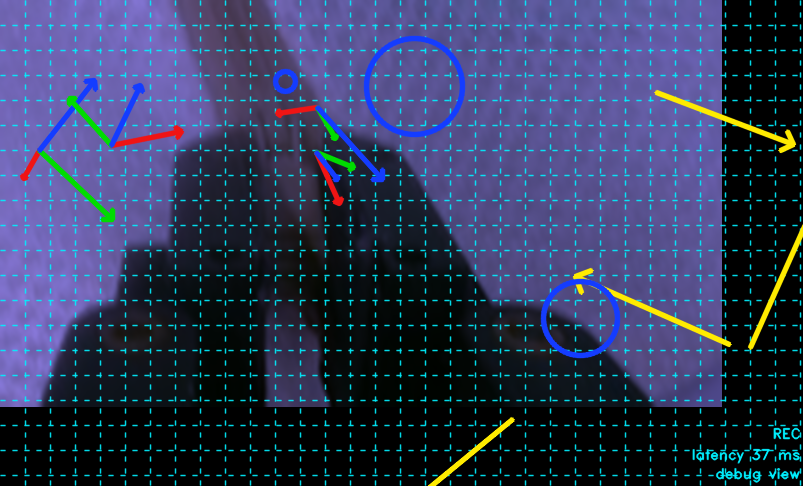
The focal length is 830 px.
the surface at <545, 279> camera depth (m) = 0.13
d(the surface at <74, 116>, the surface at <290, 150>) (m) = 0.04
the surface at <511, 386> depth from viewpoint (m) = 0.07
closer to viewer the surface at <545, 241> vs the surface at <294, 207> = surface at <294, 207>
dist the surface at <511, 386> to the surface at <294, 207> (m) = 0.04
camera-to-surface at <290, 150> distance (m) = 0.10
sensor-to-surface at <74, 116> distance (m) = 0.12
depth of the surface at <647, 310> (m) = 0.14
